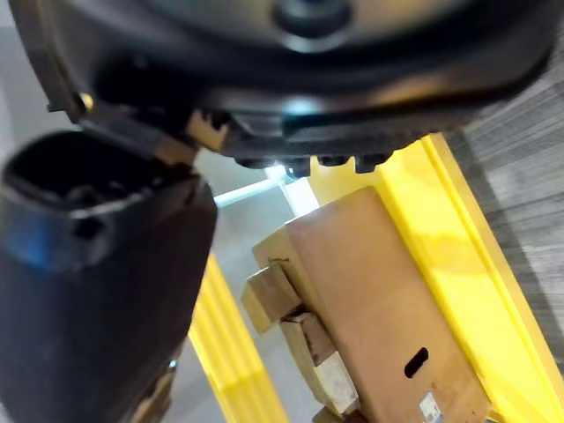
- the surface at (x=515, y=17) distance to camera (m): 0.042
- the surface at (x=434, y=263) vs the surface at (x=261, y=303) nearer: surface at (x=261, y=303)
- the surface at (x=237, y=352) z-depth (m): 0.270
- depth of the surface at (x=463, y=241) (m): 0.549
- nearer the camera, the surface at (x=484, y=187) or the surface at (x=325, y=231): surface at (x=325, y=231)
